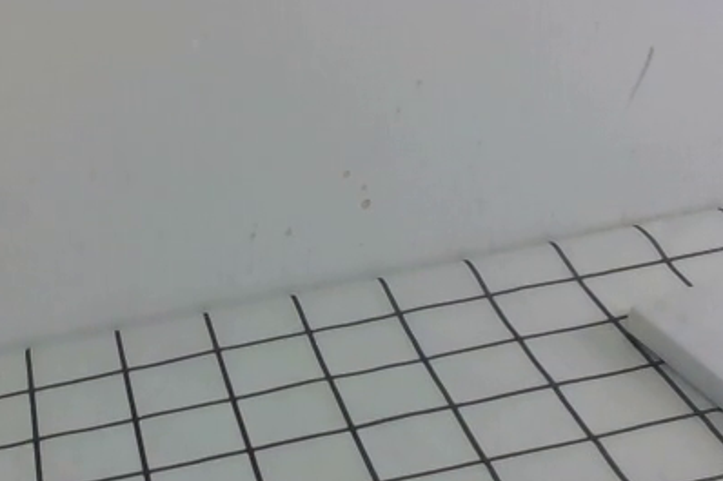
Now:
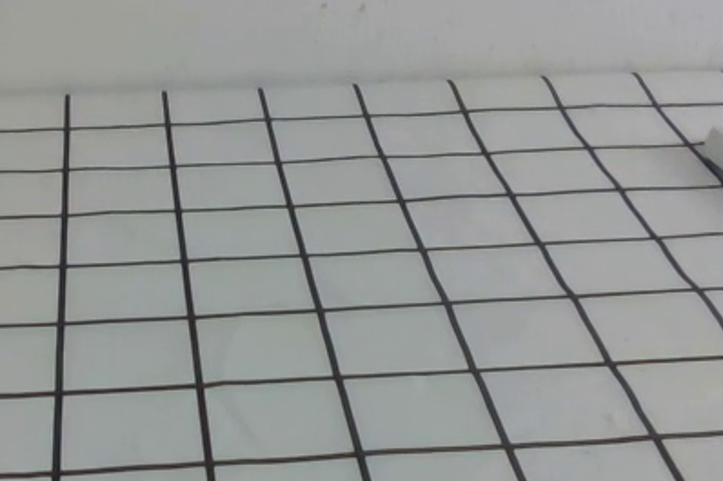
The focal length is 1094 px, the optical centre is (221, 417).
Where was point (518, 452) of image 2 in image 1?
out of view
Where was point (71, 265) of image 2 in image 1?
out of view
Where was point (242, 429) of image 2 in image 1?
out of view
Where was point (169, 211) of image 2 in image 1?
[136, 472]
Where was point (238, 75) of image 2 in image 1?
[184, 304]
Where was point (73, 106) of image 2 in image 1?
[34, 361]
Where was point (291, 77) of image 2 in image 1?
[232, 298]
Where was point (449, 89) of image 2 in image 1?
[381, 289]
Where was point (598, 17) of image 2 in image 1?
[510, 202]
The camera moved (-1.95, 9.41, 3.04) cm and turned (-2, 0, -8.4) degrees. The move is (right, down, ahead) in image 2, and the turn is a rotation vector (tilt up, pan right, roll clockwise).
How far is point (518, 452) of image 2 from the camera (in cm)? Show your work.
In image 1: out of view, so can't triangulate
Depth ≈ 37.2 cm
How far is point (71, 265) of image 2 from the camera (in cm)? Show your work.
In image 1: out of view, so can't triangulate
Depth ≈ 45.6 cm
